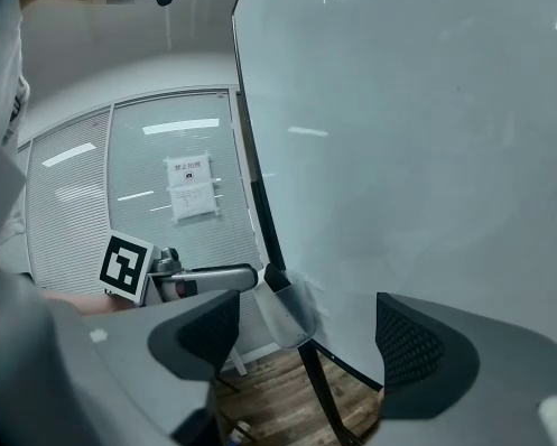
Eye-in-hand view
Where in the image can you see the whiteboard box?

x=287, y=316

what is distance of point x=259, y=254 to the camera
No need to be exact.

132cm

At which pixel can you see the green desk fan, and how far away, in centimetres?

No green desk fan in view, so I can't say.

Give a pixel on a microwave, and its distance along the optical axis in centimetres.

No microwave in view, so I can't say.

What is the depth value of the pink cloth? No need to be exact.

This photo doesn't show any pink cloth.

